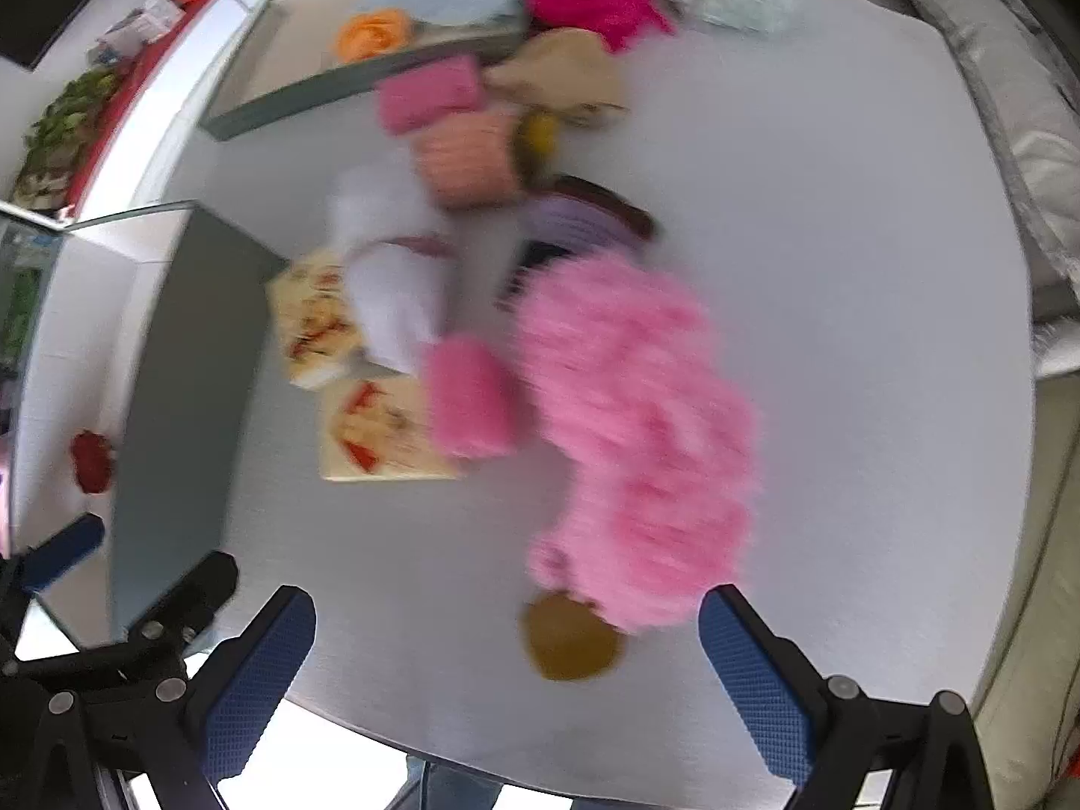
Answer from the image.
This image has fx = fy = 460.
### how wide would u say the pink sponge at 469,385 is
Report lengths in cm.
Just about 3.3 centimetres.

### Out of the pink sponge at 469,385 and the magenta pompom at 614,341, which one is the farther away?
The pink sponge sits farther back.

